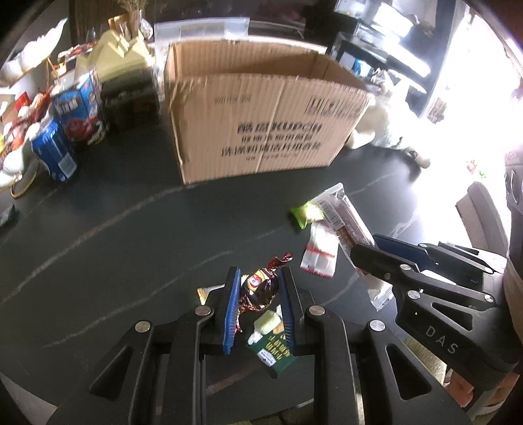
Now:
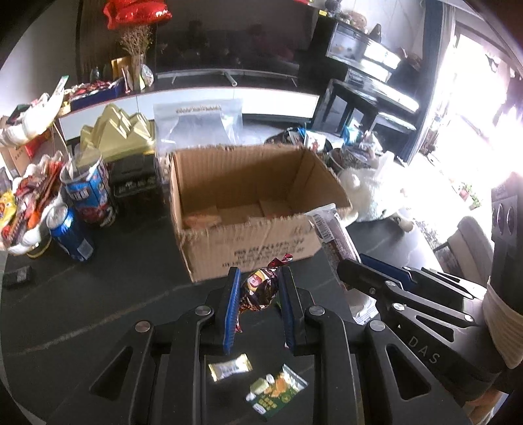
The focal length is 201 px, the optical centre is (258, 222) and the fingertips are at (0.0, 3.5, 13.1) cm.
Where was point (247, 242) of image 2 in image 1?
[254, 108]
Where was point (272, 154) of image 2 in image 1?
[281, 52]
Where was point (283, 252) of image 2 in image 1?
[296, 144]
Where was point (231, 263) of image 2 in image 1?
[233, 150]
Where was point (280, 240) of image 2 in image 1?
[294, 118]
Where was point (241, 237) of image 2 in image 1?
[247, 97]
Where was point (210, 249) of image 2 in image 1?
[207, 114]
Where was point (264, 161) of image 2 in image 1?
[272, 60]
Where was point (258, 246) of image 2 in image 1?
[268, 120]
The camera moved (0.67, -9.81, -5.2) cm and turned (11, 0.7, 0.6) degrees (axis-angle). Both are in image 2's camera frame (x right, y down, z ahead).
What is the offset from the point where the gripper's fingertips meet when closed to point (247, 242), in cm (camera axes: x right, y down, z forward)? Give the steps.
Same point in image 1: (254, 108)
Lens distortion: too large to triangulate
Depth ≈ 24.0 cm
Right of the camera = (x - centre x) × depth / focal length = (247 - 258) × 24.0 / 201 = -1.3 cm
Down from the camera = (y - centre y) × depth / focal length = (242 - 222) × 24.0 / 201 = 2.4 cm
From the fingertips = (right, down, depth) - fingertips = (-1.3, 2.4, 24.0) - (0.0, 3.5, 13.1) = (-1.3, -1.1, 10.9) cm
Between the fingers? no
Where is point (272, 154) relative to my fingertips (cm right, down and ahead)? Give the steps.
Same point in image 1: (281, 52)
Lens distortion: too large to triangulate
Depth ≈ 32.5 cm
Right of the camera ≈ 2.3 cm
Down from the camera ≈ -11.5 cm
From the fingertips = (right, down, depth) - fingertips = (2.3, -11.5, 32.5) - (0.0, 3.5, 13.1) = (2.3, -15.0, 19.4) cm
Between the fingers? no
